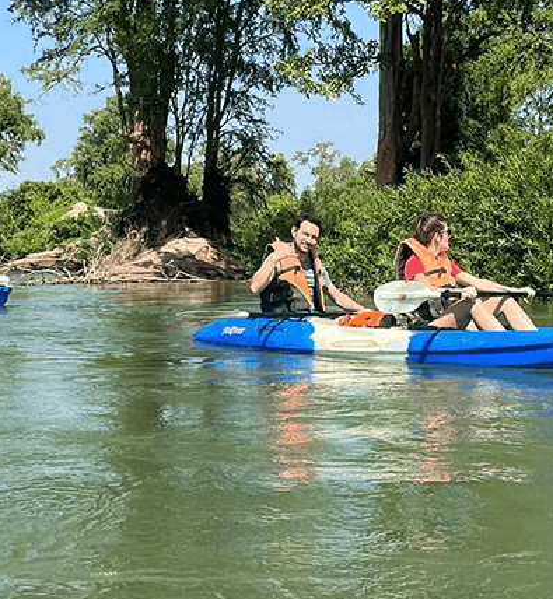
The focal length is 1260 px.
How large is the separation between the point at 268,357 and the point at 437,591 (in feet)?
25.1

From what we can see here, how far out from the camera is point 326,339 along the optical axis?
11.6 meters

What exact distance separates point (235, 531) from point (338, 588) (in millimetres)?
916

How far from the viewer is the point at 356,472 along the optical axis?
6.49 metres

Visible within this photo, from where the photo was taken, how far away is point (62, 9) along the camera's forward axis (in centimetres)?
3189

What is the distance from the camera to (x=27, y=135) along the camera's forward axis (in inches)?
1911

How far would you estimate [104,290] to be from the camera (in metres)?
26.7

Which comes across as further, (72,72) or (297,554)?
(72,72)

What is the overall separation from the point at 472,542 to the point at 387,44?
74.8 feet

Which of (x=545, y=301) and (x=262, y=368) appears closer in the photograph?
(x=262, y=368)

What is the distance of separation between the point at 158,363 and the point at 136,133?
21628mm

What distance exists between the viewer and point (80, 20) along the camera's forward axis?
31.0 m

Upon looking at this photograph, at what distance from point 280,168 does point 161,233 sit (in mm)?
4708

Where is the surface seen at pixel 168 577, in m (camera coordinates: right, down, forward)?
(-0.39, 1.01, 4.64)

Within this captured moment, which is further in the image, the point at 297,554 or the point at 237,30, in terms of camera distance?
the point at 237,30

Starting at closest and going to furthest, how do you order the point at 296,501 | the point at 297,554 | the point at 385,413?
the point at 297,554, the point at 296,501, the point at 385,413

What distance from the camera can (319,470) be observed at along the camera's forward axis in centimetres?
654

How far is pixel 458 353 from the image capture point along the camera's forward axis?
1068 centimetres

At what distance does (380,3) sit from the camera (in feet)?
73.5

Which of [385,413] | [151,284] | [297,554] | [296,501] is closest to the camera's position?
[297,554]

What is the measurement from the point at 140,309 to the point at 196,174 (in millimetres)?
47719

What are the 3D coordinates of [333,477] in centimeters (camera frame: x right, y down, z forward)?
(29, 89, 635)

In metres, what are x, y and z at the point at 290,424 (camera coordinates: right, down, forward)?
(0.09, 0.80, 8.09)
